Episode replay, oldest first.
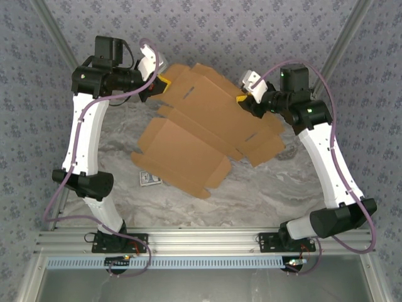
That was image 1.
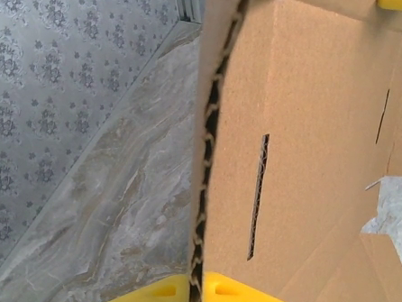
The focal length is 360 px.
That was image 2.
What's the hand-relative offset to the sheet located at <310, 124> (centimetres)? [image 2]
right 6.2, then up 0.8, then forward 10.9
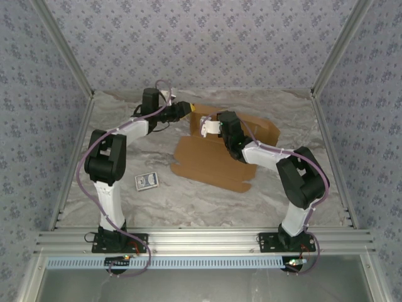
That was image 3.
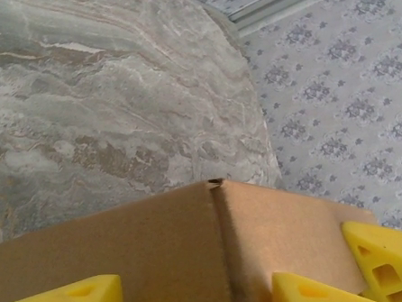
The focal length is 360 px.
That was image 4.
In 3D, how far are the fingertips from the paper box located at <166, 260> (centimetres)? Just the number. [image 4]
1.1
